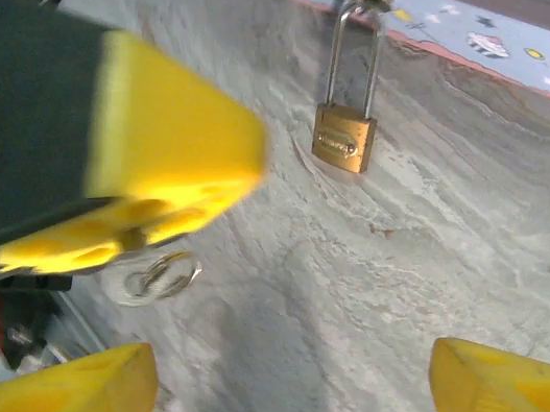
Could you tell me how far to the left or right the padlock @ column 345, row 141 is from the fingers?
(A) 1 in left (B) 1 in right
(B) 1 in right
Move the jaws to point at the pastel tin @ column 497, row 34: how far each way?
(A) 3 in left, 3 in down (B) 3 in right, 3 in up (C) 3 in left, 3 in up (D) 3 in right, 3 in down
(B) 3 in right, 3 in up
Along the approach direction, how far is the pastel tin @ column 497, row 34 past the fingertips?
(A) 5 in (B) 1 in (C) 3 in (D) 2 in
(C) 3 in
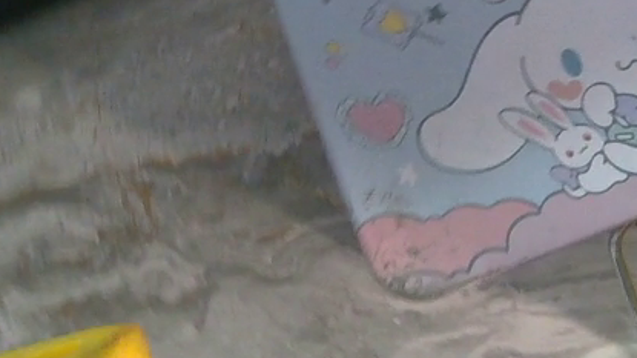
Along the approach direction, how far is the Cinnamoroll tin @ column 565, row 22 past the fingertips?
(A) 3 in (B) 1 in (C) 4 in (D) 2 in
(C) 4 in
